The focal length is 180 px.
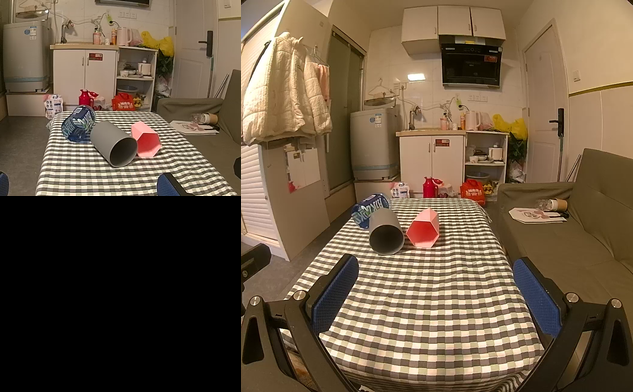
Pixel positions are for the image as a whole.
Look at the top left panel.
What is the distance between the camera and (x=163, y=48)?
218.9 cm

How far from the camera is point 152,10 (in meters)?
2.30

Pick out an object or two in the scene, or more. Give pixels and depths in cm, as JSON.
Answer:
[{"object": "dark blue printed cup", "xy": [77, 124], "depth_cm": 43.2}, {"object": "pink hexagonal cup", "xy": [145, 139], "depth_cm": 41.0}, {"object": "grey cup", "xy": [113, 143], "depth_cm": 33.9}]

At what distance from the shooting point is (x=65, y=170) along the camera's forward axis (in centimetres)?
32.3

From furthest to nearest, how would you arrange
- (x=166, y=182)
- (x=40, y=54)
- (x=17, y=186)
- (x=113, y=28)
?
(x=113, y=28) > (x=40, y=54) > (x=17, y=186) > (x=166, y=182)

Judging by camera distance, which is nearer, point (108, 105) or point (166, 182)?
point (166, 182)

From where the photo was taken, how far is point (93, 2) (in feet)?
7.06

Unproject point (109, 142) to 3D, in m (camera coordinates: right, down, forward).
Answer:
(-0.021, 0.087, 0.348)

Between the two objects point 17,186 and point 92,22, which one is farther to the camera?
point 92,22

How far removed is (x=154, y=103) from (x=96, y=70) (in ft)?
2.93

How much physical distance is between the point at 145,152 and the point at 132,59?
6.275ft

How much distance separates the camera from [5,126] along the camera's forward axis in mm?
1539

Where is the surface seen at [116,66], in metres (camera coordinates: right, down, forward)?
(-0.033, -0.350, 2.025)

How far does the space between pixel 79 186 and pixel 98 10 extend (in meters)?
2.32

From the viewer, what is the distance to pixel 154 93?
2365 mm

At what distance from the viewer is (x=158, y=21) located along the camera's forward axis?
2.35 m

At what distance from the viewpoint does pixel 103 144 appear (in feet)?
1.18

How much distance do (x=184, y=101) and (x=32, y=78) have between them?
4.942 feet
